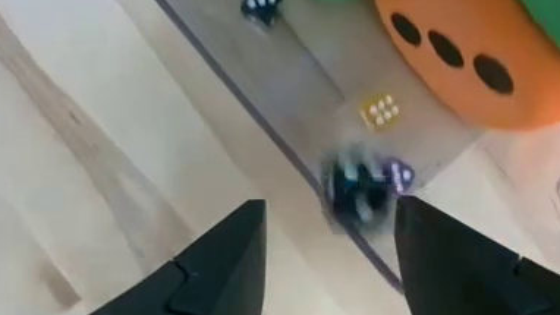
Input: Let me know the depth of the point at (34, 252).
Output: 21.0 cm
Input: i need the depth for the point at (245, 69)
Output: 21.3 cm
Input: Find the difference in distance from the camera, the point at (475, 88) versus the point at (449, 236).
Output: 8.5 cm
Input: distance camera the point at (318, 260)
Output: 21.4 cm
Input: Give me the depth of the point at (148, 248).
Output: 21.1 cm
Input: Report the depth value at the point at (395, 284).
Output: 21.5 cm
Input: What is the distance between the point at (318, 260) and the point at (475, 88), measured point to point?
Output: 9.8 cm
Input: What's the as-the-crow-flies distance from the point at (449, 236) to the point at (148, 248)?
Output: 15.6 cm
